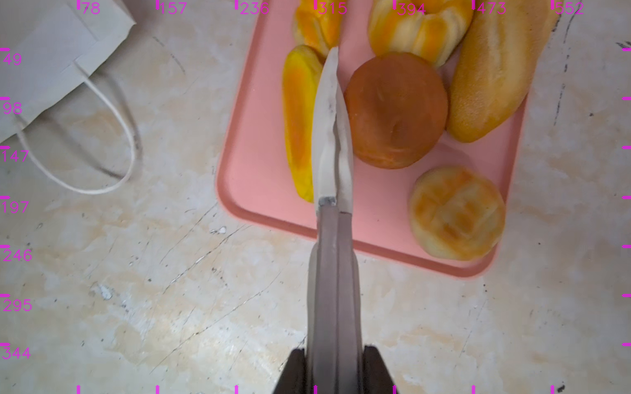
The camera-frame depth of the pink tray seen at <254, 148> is 26.9 cm.
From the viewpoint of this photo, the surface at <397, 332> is 25.3 cm away.
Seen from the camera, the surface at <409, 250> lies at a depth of 25.8 cm.
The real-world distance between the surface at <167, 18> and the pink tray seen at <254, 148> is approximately 14.8 cm.
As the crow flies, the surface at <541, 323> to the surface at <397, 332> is 14.0 cm.
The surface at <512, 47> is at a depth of 22.4 cm.
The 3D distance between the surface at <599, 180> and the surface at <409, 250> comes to 20.2 cm.
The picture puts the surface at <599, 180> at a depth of 26.3 cm.
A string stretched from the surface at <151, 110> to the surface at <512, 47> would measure 32.4 cm.
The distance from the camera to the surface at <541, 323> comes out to 25.0 cm.
